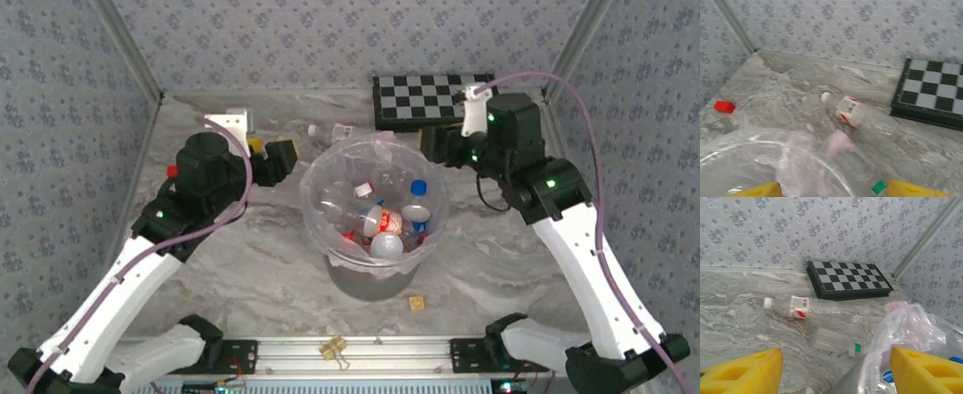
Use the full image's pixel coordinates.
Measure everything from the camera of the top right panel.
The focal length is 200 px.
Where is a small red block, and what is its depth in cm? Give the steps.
Location: (724, 106)
Opposite edges: (713, 106), (734, 108)
Size in the image = sqrt((734 - 713)^2 + (108 - 106)^2) = 21 px
Actual size: about 7.0 cm
Depth = focal length * actual size / size in the image = 200 * 7.0 / 21 = 66.7 cm
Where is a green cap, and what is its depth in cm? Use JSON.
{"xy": [878, 187], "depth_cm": 38.3}
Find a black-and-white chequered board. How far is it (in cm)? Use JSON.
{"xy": [949, 92], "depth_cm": 47.5}
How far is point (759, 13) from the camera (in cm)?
70.2
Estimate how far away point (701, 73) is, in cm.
73.7
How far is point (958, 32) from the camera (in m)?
0.467
